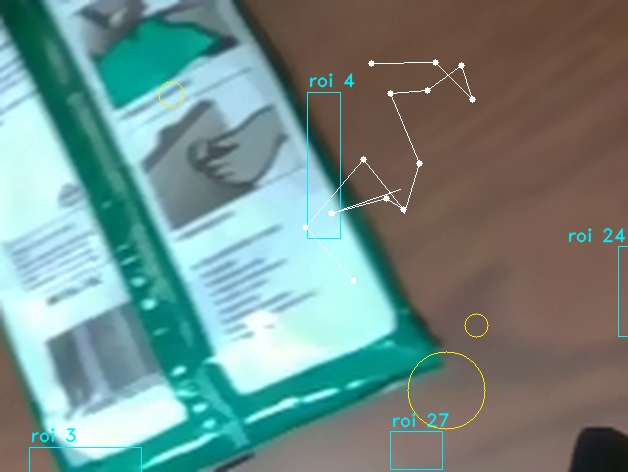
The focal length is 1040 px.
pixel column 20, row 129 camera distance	370 millimeters.
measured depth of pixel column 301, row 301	363 millimeters.
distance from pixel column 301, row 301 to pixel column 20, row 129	119 millimeters.
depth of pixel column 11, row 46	370 millimeters.
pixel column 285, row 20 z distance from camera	375 millimeters.
